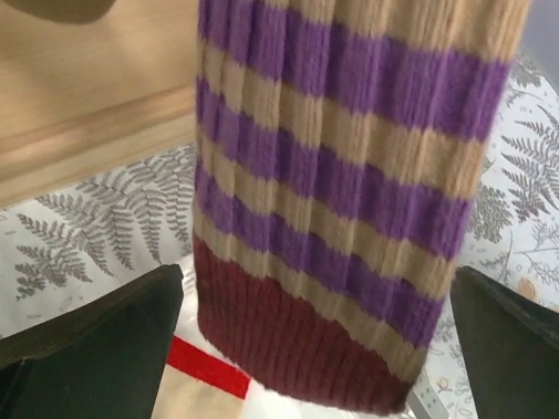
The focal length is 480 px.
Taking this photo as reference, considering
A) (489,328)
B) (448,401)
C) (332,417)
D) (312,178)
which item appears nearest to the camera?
(312,178)

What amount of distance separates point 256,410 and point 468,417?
0.523 ft

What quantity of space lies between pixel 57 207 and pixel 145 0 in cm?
18.3

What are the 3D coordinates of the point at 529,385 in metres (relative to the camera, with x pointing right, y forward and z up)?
(0.049, 0.089, -0.035)

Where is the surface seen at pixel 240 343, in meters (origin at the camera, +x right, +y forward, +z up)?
(-0.010, 0.124, -0.035)

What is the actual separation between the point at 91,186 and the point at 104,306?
0.240m

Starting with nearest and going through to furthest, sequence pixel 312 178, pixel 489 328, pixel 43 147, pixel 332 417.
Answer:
1. pixel 312 178
2. pixel 489 328
3. pixel 43 147
4. pixel 332 417

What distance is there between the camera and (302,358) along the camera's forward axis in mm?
111

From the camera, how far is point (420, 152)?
7.2cm

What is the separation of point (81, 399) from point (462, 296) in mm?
100

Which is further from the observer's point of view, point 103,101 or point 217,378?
point 103,101

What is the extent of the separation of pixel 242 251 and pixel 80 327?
1.42 inches

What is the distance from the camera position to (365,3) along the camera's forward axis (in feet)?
0.223

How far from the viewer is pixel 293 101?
0.271 ft

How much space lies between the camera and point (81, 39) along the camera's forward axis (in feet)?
1.190

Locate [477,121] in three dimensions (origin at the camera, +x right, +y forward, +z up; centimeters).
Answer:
(2.9, 6.7, 1.3)

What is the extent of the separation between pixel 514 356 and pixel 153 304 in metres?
0.088

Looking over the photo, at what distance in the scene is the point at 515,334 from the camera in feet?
0.314

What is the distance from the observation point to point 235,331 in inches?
4.87

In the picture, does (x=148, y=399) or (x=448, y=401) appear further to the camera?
(x=448, y=401)

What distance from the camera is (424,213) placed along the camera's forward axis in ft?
0.250

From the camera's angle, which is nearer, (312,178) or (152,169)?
(312,178)

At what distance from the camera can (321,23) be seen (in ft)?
0.240
